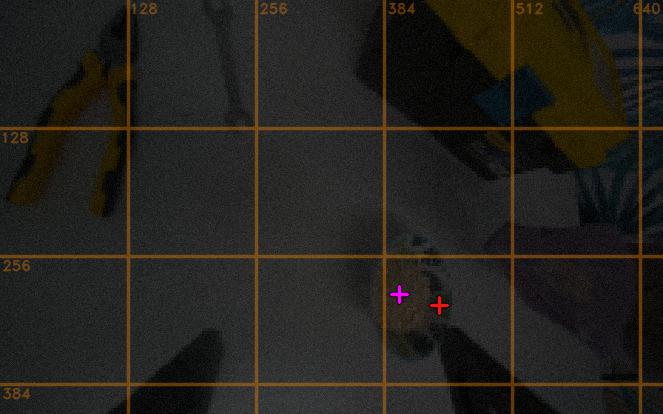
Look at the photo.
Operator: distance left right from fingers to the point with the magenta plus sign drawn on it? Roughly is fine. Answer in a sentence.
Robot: Relative to the jaws, the side-to-side position of the point with the magenta plus sign drawn on it is 77 mm to the right.
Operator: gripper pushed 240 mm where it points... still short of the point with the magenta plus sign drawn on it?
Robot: no
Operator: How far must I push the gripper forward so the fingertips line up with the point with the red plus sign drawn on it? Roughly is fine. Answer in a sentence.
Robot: Along where the gripper points, the separation between its tips and the point with the red plus sign drawn on it is 132 mm.
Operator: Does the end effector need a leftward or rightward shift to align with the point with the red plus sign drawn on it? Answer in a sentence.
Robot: In this image, the point with the red plus sign drawn on it sits on the gripper's right.
